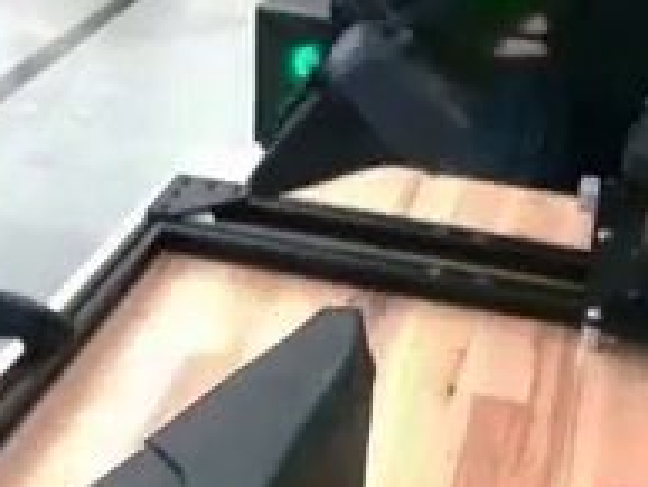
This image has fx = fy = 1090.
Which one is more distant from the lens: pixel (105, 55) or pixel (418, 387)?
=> It would be pixel (105, 55).
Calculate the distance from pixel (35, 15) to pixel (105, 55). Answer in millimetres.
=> About 434 mm.
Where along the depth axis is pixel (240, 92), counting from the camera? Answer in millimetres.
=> Looks like 3252 mm.
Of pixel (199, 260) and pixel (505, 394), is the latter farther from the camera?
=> no
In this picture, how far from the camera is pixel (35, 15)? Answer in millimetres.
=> It's roughly 3748 mm from the lens.
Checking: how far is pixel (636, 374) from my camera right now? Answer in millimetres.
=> Roughly 698 mm.
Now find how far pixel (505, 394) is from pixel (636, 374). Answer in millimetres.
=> Close to 92 mm.
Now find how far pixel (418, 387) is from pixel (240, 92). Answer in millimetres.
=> They're about 2641 mm apart.
